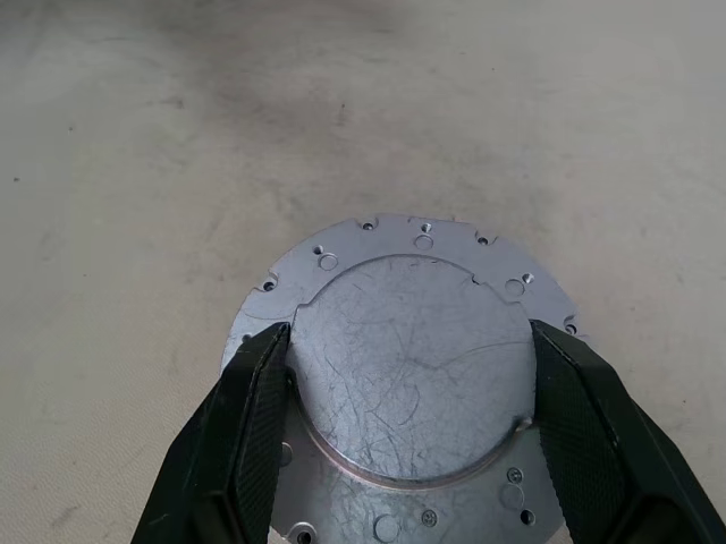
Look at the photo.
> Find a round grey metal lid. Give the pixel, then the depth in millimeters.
x=408, y=375, 95 millimeters
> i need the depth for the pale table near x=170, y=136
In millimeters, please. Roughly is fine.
173 millimeters.
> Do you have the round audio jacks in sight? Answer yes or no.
No.
